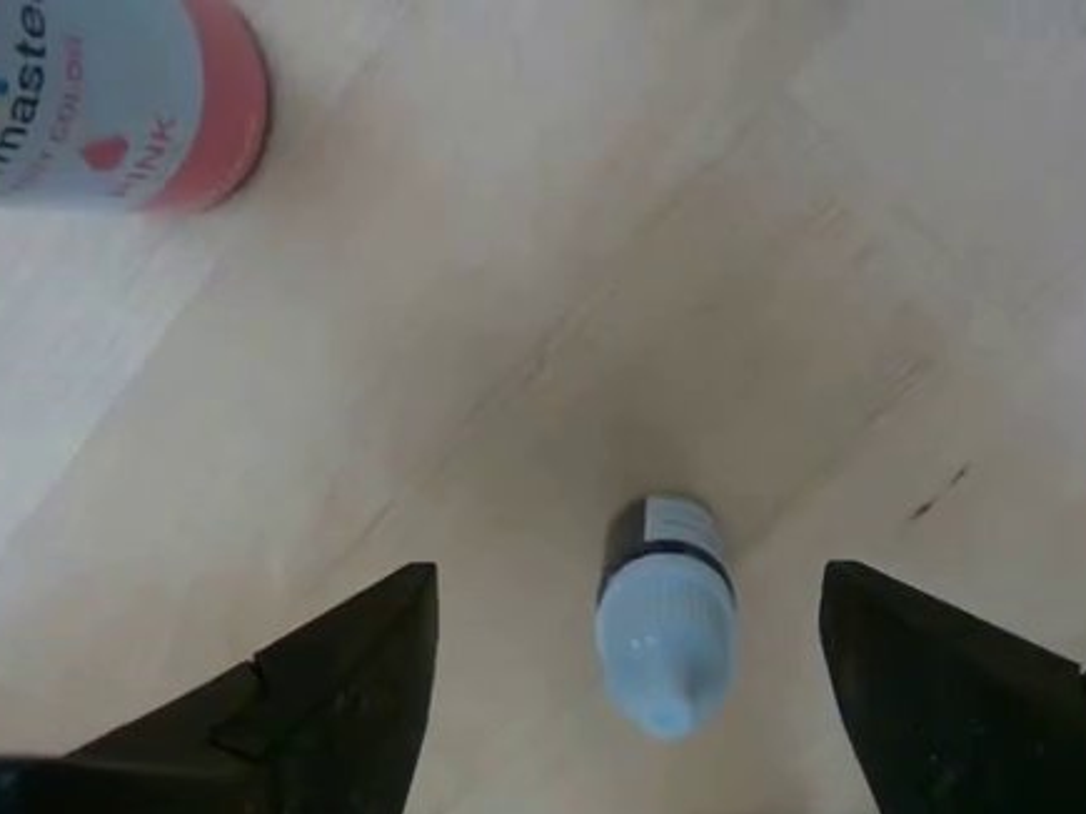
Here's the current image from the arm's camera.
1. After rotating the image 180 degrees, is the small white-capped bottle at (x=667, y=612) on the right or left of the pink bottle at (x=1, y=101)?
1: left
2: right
1
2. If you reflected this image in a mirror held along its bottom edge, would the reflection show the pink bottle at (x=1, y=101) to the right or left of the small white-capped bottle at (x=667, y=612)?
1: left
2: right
1
